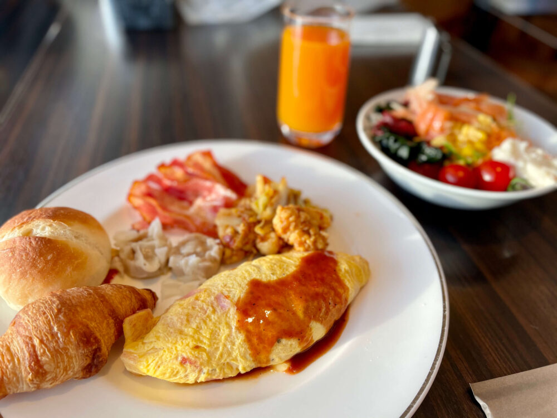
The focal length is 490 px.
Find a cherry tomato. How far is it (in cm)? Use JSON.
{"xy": [458, 175], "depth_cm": 35.1}
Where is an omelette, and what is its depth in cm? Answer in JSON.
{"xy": [245, 316], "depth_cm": 27.0}
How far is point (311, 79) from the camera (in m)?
0.401
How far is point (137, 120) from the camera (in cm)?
47.3
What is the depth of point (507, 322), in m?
0.298
